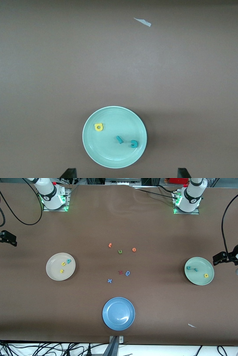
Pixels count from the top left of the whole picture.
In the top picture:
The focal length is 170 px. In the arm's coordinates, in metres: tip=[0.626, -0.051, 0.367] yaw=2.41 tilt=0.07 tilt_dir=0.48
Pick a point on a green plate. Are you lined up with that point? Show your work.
Green plate: at (114, 153)
Spot straight below the gripper: (138, 108)
Offset right in the picture ~ -0.078 m
Offset up in the picture ~ -0.144 m
Picture right, in the arm's axes = (cos(yaw), sin(yaw)) = (cos(2.41), sin(2.41)) = (-0.744, 0.668)
Picture up, in the arm's axes = (-sin(yaw), cos(yaw)) = (-0.668, -0.744)
Move = offset right * picture right + offset up * picture up = -0.078 * (-0.744, 0.668) + (-0.144) * (-0.668, -0.744) = (0.154, 0.055) m
Target = tip + move = (0.626, -0.051) + (0.154, 0.055) = (0.780, 0.004) m
Length of the move = sqrt(0.154**2 + 0.055**2) = 0.164 m
Lined up (within 0.02 m)? 0.164 >= 0.02, so no
